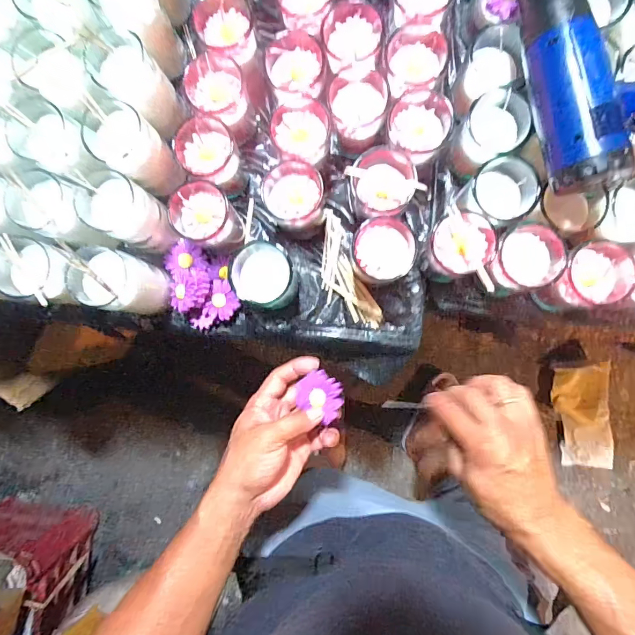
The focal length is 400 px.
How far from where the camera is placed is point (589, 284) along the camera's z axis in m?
0.454

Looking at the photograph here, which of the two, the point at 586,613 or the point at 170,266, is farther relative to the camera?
the point at 170,266

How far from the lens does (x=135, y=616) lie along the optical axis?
1.023 ft

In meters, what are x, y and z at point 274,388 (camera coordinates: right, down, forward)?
(-0.045, 0.074, 0.415)

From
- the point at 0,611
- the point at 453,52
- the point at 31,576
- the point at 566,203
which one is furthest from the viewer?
the point at 31,576

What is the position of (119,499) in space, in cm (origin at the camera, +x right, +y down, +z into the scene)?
(-62.1, 56.9, 125.5)

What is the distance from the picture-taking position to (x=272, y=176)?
526 mm

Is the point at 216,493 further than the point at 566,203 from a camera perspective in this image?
No

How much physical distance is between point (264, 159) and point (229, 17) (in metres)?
0.161

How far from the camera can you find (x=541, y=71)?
1.300 ft

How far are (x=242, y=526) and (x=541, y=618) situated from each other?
0.351 m

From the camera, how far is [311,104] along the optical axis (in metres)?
0.467

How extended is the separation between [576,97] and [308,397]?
0.388 meters

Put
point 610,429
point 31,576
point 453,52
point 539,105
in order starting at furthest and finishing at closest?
point 610,429 > point 31,576 > point 453,52 > point 539,105

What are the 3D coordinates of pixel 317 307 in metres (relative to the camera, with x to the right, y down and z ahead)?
(0.000, -0.013, 0.533)

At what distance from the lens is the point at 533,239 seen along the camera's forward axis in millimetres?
448

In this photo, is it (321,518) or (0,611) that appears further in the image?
(0,611)

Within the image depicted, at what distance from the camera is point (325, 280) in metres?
0.529

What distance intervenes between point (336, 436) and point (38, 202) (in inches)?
16.19

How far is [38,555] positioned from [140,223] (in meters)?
1.068

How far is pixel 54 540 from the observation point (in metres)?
1.084

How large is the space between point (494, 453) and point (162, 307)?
1.362 ft

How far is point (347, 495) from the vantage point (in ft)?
1.825
